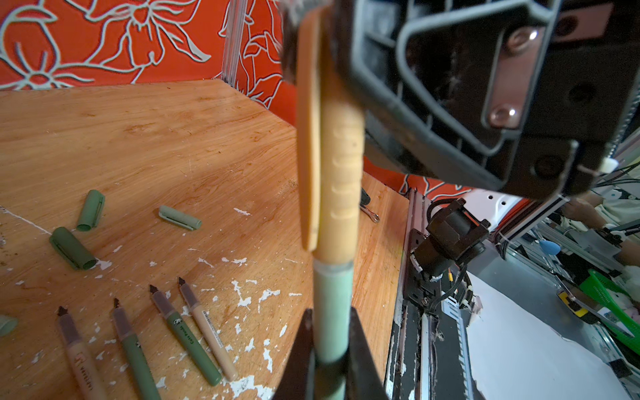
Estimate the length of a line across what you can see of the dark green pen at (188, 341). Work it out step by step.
Actual size ≈ 12.4 cm
Edge pixels: (149, 285), (217, 383)
Size in pixels = sqrt((217 - 149)^2 + (383 - 285)^2) = 119 px
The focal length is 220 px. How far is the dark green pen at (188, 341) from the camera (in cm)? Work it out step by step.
Depth = focal length * actual size / size in pixels = 220 * 12.4 / 119 = 22.9 cm
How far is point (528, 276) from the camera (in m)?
0.62
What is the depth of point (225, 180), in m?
0.42
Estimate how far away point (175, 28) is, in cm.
57.8
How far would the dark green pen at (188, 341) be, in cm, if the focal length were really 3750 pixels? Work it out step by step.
Depth = focal length * actual size / size in pixels = 3750 * 12.4 / 119 = 390.8 cm
